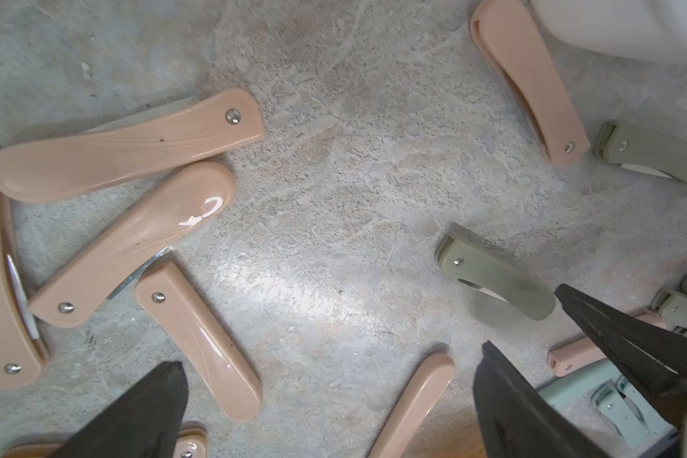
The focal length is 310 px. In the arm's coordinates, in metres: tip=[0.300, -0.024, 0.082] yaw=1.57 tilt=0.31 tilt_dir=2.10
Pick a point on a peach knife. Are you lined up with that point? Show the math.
Peach knife: pixel (53, 169)
Going straight down, the gripper lands at: (295, 256)
Error right in the picture ≈ -0.087 m
Error up in the picture ≈ 0.051 m
Picture right, in the arm's axes = (cos(yaw), sin(yaw)) = (cos(1.57), sin(1.57)) = (0.001, 1.000)
Picture up, in the arm's axes = (-sin(yaw), cos(yaw)) = (-1.000, 0.001)
Move = error right × picture right + error up × picture up = -0.087 × (0.001, 1.000) + 0.051 × (-1.000, 0.001) = (-0.051, -0.087) m
Target = tip + move = (0.300, -0.024) + (-0.051, -0.087) = (0.249, -0.111) m
Distance to move = √((-0.051)² + (-0.087)²) = 0.101 m
Lined up (within 0.02 m)? 0.101 ≥ 0.02, so no
